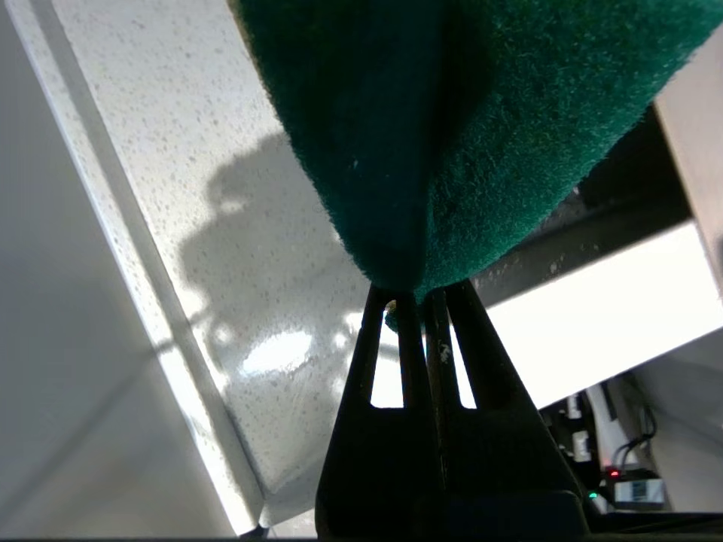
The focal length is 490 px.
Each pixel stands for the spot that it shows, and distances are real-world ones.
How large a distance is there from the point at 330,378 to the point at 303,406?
33mm

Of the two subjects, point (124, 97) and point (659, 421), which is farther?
point (659, 421)

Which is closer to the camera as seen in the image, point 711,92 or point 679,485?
point 711,92

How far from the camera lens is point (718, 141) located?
1.500 ft

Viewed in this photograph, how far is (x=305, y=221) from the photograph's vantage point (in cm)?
41.0

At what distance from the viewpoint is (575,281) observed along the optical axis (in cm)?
41.9

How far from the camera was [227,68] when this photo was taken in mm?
413

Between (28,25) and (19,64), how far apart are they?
0.031m

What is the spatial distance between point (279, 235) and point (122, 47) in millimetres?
204

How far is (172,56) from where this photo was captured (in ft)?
1.348

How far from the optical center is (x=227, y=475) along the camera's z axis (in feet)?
1.206

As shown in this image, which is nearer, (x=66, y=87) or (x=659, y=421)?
(x=66, y=87)

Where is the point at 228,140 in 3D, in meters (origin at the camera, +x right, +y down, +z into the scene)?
(-0.109, -0.108, 0.409)

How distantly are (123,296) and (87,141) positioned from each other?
12.3 cm

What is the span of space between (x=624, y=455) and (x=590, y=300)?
37.43 inches

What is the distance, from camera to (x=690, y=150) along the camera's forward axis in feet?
1.470

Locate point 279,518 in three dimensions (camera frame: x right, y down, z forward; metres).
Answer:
(-0.068, 0.206, 0.405)

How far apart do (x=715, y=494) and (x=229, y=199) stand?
3.896 ft

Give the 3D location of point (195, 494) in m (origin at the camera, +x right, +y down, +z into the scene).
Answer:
(-0.119, 0.161, 0.354)

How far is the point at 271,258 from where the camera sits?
0.408 m

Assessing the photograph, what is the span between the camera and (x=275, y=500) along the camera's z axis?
1.341 ft
